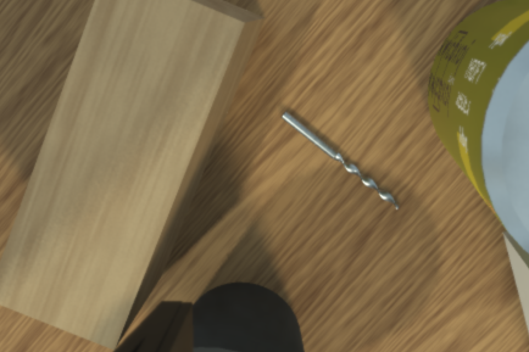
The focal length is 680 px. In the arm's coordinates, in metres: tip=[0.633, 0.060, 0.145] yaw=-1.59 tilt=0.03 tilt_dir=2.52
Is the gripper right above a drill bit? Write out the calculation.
Drill bit: at (335, 156)
Where the gripper would land: (355, 152)
Error right in the picture ≈ -0.008 m
Error up in the picture ≈ -0.001 m
Picture right, in the arm's axes = (cos(yaw), sin(yaw)) = (cos(-1.59), sin(-1.59)) = (-0.019, -1.000)
Picture up, in the arm's axes = (-sin(yaw), cos(yaw)) = (1.000, -0.019)
Move = error right × picture right + error up × picture up = -0.008 × (-0.019, -1.000) + (-0.001) × (1.000, -0.019) = (-0.001, 0.008) m
New position = tip + move = (0.633, 0.060) + (-0.001, 0.008) = (0.632, 0.068) m
Length of the move = √((-0.001)² + 0.008²) = 0.008 m
Lined up (within 0.02 m)? 0.008 < 0.02, so yes
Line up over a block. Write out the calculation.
Block: at (123, 154)
Where the gripper would land: (355, 152)
Error right in the picture ≈ -0.076 m
Error up in the picture ≈ 0.013 m
Picture right, in the arm's axes = (cos(yaw), sin(yaw)) = (cos(-1.59), sin(-1.59)) = (-0.019, -1.000)
Picture up, in the arm's axes = (-sin(yaw), cos(yaw)) = (1.000, -0.019)
Move = error right × picture right + error up × picture up = -0.076 × (-0.019, -1.000) + 0.013 × (1.000, -0.019) = (0.014, 0.076) m
New position = tip + move = (0.633, 0.060) + (0.014, 0.076) = (0.647, 0.136) m
Length of the move = √(0.014² + 0.076²) = 0.077 m
Lined up to begin with (within 0.02 m)? 0.077 ≥ 0.02, so no
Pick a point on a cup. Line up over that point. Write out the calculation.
Cup: at (249, 339)
Where the gripper would land: (355, 152)
Error right in the picture ≈ -0.036 m
Error up in the picture ≈ -0.050 m
Picture right, in the arm's axes = (cos(yaw), sin(yaw)) = (cos(-1.59), sin(-1.59)) = (-0.019, -1.000)
Picture up, in the arm's axes = (-sin(yaw), cos(yaw)) = (1.000, -0.019)
Move = error right × picture right + error up × picture up = -0.036 × (-0.019, -1.000) + (-0.050) × (1.000, -0.019) = (-0.049, 0.037) m
New position = tip + move = (0.633, 0.060) + (-0.049, 0.037) = (0.584, 0.097) m
Length of the move = √((-0.049)² + 0.037²) = 0.061 m
Lined up to begin with (within 0.02 m)? 0.061 ≥ 0.02, so no
